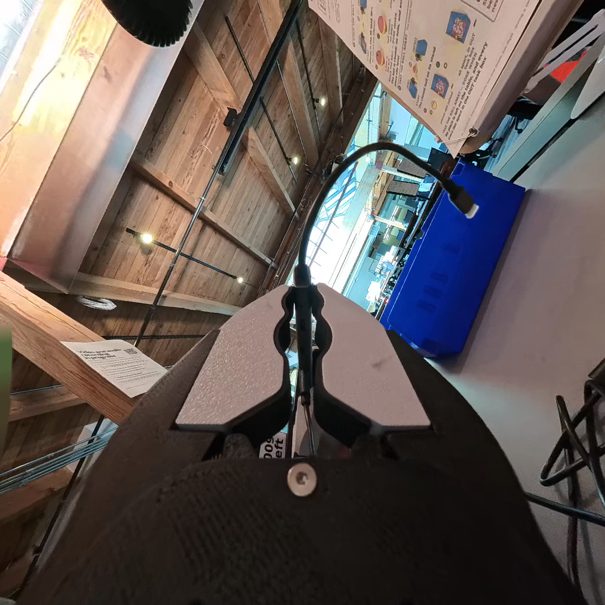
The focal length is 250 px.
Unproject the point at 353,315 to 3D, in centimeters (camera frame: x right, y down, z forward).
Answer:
(2.1, 0.5, 10.2)

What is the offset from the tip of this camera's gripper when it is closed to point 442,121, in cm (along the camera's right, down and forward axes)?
(20.2, -25.3, 22.1)

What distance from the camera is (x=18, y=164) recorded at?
141.6 centimetres

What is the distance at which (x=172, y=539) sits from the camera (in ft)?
0.139

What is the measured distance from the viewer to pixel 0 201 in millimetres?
1414

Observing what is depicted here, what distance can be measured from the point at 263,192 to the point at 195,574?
201.25 inches

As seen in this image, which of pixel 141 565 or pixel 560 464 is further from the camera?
pixel 560 464

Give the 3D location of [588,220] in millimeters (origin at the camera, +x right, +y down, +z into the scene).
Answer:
(238, -68, 211)

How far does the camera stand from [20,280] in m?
1.750

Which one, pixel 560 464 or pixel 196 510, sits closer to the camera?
pixel 196 510

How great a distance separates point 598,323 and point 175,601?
24.0 cm

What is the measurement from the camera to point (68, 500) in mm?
3169

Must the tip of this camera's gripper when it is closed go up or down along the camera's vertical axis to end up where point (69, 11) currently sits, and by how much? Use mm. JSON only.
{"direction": "up", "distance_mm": 1552}

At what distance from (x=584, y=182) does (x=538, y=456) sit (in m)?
0.256

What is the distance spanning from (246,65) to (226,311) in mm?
3540

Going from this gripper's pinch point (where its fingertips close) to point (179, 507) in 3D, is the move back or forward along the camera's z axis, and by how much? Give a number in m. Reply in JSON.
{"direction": "back", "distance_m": 0.099}

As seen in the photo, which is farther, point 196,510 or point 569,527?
point 569,527

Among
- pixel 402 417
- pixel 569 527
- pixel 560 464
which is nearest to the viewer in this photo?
pixel 402 417

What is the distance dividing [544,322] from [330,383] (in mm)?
232

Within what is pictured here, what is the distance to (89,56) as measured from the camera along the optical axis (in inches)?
58.71

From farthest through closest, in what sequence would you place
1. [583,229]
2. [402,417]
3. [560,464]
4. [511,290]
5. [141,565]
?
[511,290] → [583,229] → [560,464] → [402,417] → [141,565]

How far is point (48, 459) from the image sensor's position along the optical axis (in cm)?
307.1

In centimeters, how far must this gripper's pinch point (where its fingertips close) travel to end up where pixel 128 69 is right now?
221.7

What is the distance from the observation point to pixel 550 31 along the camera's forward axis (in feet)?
0.719

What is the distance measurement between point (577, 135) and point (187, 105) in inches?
136.34

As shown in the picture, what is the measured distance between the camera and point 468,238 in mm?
362

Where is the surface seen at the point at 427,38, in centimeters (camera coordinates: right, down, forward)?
(15.4, -32.5, 31.3)
